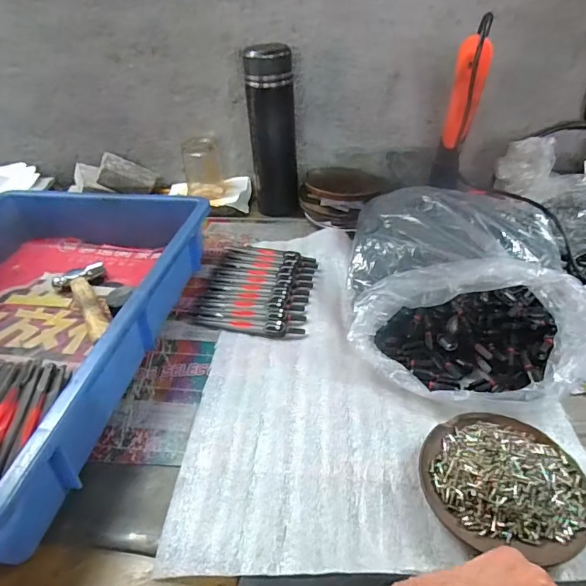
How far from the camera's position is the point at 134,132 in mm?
738

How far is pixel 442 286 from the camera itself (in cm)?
42.7

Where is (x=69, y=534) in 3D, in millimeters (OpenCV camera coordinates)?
(-156, 169, 321)

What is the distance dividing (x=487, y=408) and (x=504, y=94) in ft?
1.58

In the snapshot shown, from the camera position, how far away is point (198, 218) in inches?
21.39

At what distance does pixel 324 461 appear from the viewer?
0.36m

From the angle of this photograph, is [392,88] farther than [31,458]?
Yes

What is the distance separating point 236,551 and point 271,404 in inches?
5.18

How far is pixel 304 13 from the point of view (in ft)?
2.01

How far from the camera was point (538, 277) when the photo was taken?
0.38m

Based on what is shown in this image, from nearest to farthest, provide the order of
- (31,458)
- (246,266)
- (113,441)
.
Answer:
(31,458) < (113,441) < (246,266)

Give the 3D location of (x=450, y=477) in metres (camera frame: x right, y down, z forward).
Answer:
(0.115, 0.135, 0.330)

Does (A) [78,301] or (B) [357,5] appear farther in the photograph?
(B) [357,5]

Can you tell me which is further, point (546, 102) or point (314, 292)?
point (546, 102)

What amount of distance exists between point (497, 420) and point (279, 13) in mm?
568

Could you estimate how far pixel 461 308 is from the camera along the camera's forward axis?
1.465 ft

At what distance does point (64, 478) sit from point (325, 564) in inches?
7.40

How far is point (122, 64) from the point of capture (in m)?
0.68

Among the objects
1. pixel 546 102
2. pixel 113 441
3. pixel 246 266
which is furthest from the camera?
pixel 546 102

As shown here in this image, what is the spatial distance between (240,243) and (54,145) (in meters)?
0.36

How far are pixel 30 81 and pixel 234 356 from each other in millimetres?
566

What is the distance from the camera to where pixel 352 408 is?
1.299ft

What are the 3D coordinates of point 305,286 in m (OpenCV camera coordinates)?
(0.015, -0.008, 0.545)
